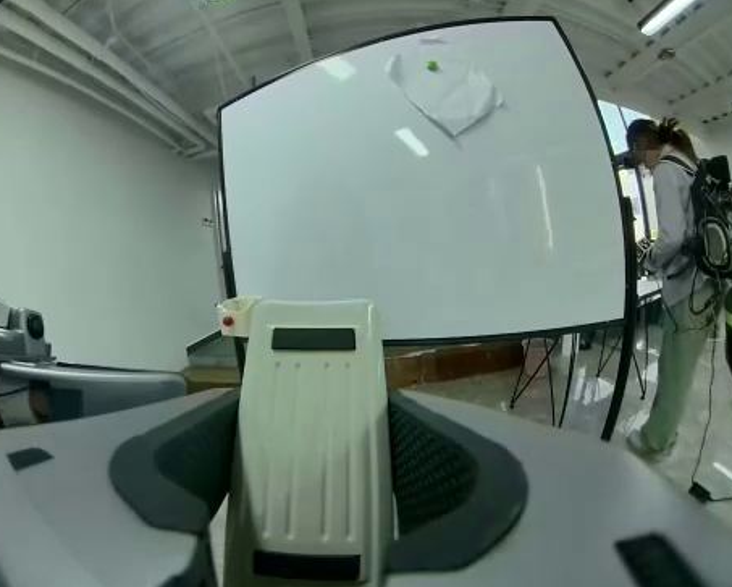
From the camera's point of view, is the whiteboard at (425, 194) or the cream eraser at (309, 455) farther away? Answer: whiteboard
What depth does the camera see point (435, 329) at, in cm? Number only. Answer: 64.0
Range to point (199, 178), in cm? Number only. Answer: 237.2
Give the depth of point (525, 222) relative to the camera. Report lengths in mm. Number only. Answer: 548
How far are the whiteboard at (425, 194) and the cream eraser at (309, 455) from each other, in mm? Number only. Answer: 616
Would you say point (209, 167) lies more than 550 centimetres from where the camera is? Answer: nope
